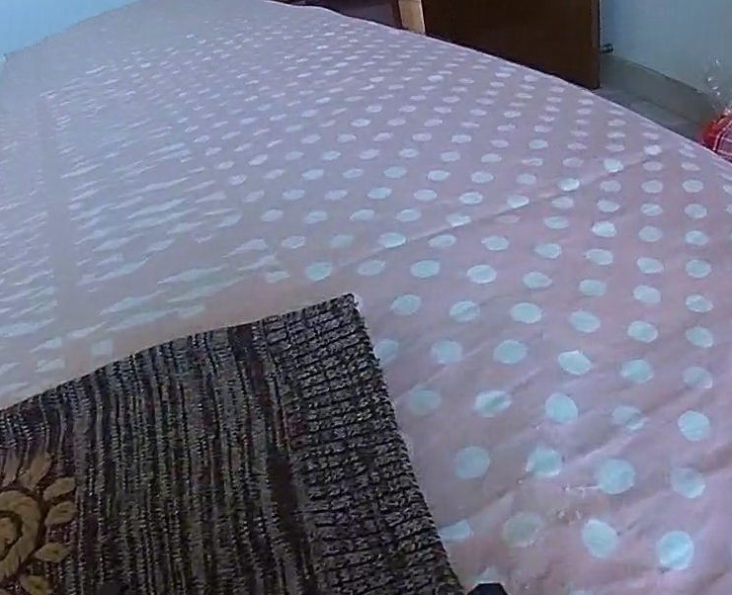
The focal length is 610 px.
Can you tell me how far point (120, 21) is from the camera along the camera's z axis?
2.736 ft

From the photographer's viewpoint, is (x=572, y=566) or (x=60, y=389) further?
(x=60, y=389)

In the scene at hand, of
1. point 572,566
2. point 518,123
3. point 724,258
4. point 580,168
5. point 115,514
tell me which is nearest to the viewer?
point 572,566

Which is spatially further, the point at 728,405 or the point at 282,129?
the point at 282,129

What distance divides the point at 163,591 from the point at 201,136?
0.920 ft

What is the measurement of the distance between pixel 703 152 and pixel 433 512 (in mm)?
242

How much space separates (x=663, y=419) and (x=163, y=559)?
133 mm

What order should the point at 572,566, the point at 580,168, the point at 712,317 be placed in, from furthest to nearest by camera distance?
the point at 580,168
the point at 712,317
the point at 572,566

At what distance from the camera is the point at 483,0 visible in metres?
2.161

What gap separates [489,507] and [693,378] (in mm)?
76

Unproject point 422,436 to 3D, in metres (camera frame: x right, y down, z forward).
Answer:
(0.015, 0.035, 0.151)

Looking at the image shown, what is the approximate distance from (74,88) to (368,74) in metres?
0.319

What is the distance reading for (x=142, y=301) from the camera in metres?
0.220

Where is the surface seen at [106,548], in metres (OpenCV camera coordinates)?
(-0.065, 0.061, 0.133)

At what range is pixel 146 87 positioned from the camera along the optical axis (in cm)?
46.5

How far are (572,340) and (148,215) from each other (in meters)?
0.199

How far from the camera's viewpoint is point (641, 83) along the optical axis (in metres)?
1.756

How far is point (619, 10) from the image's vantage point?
5.560ft

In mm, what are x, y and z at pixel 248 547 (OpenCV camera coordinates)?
(-27, 57, 128)

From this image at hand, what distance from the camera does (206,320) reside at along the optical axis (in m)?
0.204

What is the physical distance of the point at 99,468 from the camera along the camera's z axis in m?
0.153

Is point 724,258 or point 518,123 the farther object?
point 518,123

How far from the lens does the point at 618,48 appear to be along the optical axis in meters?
1.785
